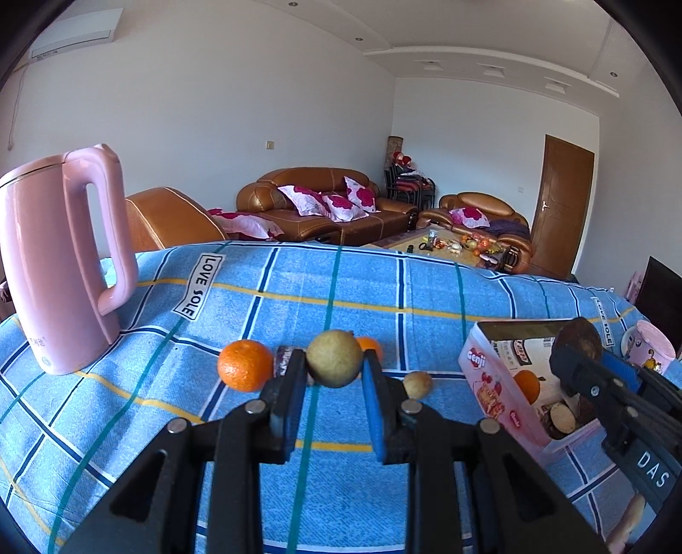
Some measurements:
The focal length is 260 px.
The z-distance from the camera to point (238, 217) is 1.3 m.
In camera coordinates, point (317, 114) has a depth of 2.6 m.
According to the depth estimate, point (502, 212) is 3.0 m from the camera.
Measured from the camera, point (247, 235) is 1.3 m away.
